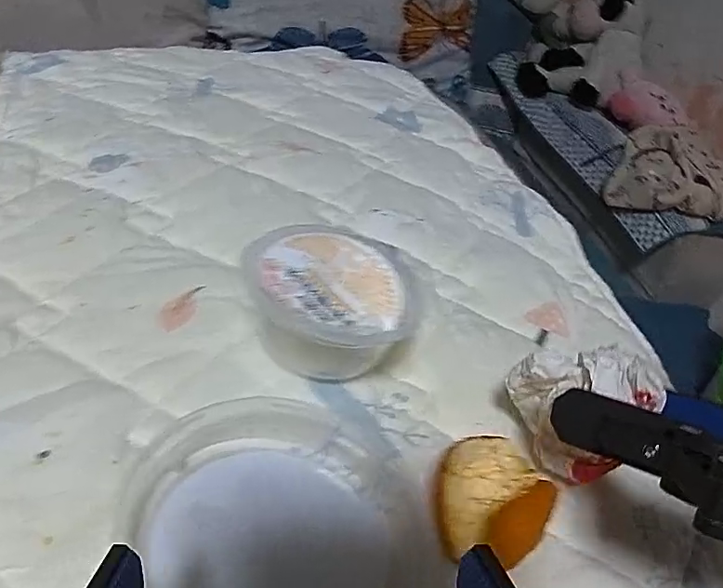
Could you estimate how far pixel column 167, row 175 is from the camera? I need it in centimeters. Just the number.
29.2
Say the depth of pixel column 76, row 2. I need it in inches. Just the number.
32.1
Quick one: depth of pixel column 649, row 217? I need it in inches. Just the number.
36.6
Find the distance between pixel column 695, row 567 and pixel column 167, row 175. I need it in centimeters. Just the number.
32.0
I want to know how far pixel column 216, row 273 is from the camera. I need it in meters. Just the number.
0.243
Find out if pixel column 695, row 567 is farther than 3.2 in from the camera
Yes
